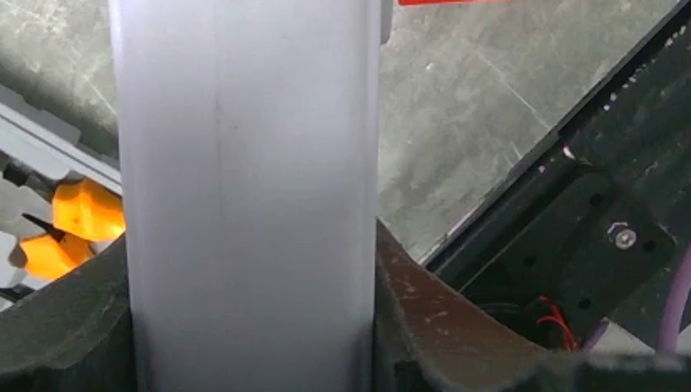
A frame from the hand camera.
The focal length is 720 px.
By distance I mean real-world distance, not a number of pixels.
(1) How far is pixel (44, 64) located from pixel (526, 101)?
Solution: As the crow flies, pixel (44, 64) to pixel (526, 101) is 199mm.
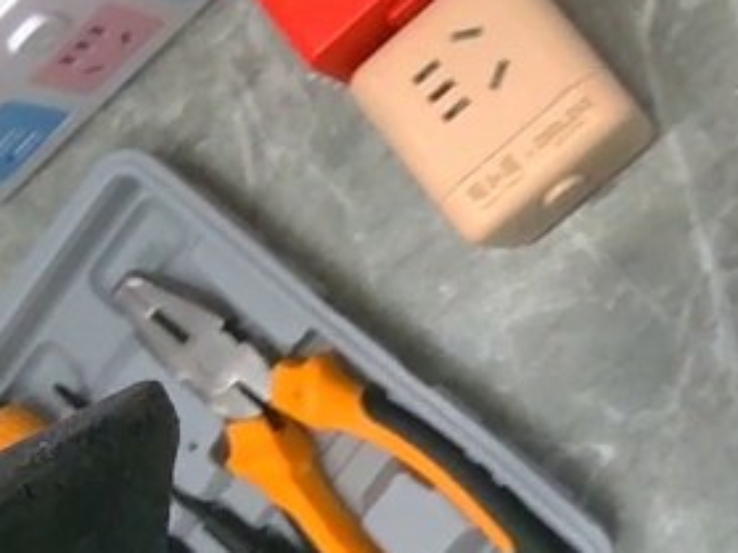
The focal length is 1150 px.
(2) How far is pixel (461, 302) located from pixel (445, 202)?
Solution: As the crow flies, pixel (461, 302) to pixel (445, 202) is 68mm.
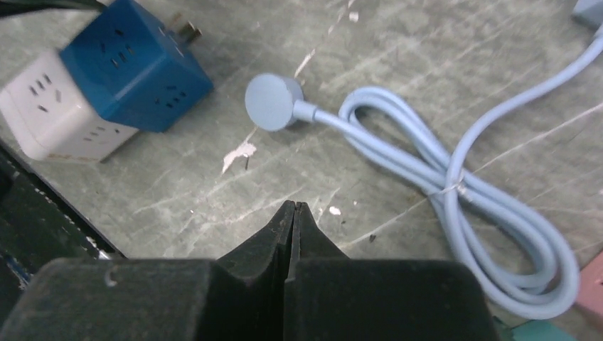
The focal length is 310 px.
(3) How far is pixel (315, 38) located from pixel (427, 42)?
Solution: As the crow flies, pixel (315, 38) to pixel (427, 42) is 80mm.
